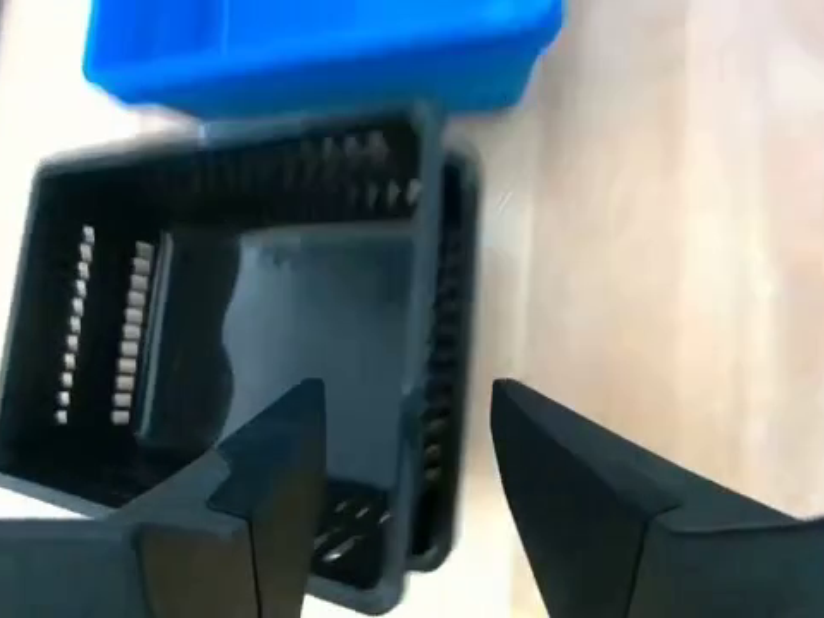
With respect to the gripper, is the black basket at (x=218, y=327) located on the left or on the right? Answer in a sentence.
In the photo, the black basket at (x=218, y=327) is found to the left of the gripper.

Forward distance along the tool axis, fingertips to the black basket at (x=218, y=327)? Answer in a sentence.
The approach-axis offset between the TCP and the black basket at (x=218, y=327) is 116 mm.

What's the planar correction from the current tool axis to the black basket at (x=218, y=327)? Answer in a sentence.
It's 69 mm left and 27 mm down in the gripper's frame.

